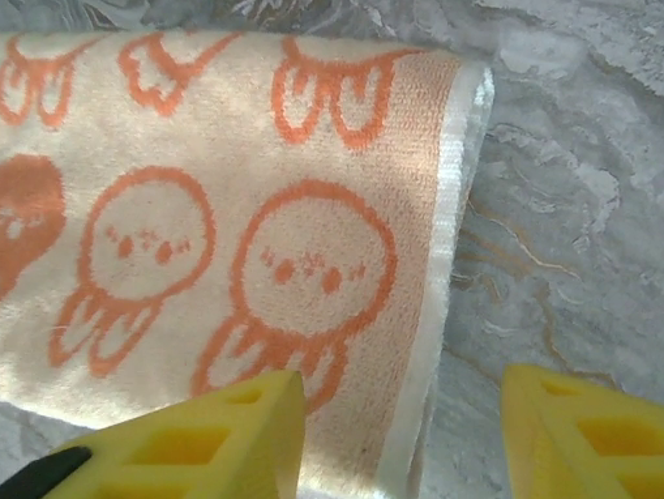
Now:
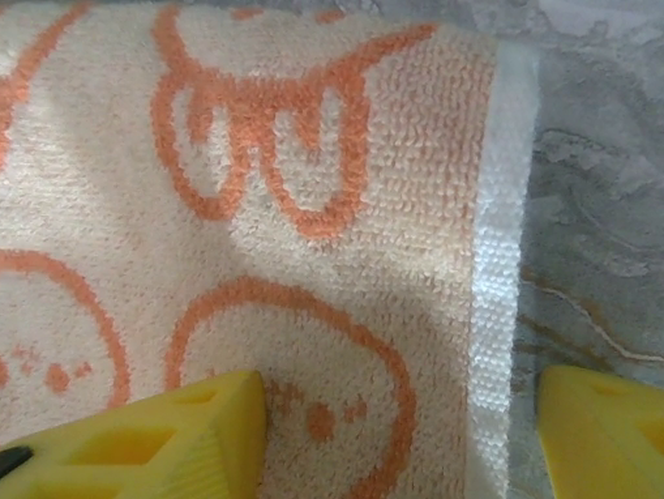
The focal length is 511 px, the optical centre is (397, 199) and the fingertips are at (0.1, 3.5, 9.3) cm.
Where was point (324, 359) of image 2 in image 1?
[344, 235]
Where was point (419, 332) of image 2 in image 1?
[405, 213]
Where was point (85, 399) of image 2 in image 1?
[179, 267]
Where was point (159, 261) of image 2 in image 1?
[253, 172]
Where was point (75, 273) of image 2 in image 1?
[196, 182]
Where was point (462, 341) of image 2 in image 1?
[429, 216]
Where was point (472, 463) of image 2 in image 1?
[426, 297]
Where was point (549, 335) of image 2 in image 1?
[491, 249]
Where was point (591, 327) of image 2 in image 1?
[518, 244]
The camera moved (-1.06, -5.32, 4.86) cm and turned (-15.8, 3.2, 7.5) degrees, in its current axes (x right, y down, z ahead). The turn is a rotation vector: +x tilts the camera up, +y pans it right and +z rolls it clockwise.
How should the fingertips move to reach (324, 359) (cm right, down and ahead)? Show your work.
Match in image 1: (344, 235)
Lens distortion: small
Without the rotation = (344, 235) rotated by (15.8, -3.2, -7.5) degrees = (310, 101)
Disparity in y = 101 - 359 = -258 px
Pixels from centre = 101 - 199 = -98 px
Depth = (focal length * move down - pixels from centre * move ahead) / disparity = (511 * (-5.32) - (-98) * 4.86) / (-258) = (-2718.52 - (-476.28)) / (-258) = -2242.24 / (-258) = 8.7 cm
Right of the camera = (x - centre x) * depth / focal length = (324 - 397) * 8.7 / 511 = -1.2 cm
Down from the camera = (y - centre y) * depth / focal length = (359 - 199) * 8.7 / 511 = 2.7 cm
From the fingertips = (right, down, depth) - fingertips = (-1.2, 2.7, 8.7) - (0.1, 3.5, 9.3) = (-1.3, -0.8, -0.6) cm
Between the fingers? maybe
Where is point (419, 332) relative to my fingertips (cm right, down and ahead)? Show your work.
Match in image 1: (405, 213)
Lens distortion: small
Without the rotation = (405, 213) rotated by (15.8, -3.2, -7.5) degrees = (368, 70)
Disparity in y = 70 - 332 = -262 px
Pixels from centre = 70 - 199 = -129 px
Depth = (focal length * move down - pixels from centre * move ahead) / disparity = (511 * (-5.32) - (-129) * 4.86) / (-262) = (-2718.52 - (-626.94)) / (-262) = -2091.58 / (-262) = 8.0 cm
Right of the camera = (x - centre x) * depth / focal length = (419 - 397) * 8.0 / 511 = 0.3 cm
Down from the camera = (y - centre y) * depth / focal length = (332 - 199) * 8.0 / 511 = 2.1 cm
From the fingertips = (right, down, depth) - fingertips = (0.3, 2.1, 8.0) - (0.1, 3.5, 9.3) = (0.2, -1.4, -1.3) cm
Between the fingers? no
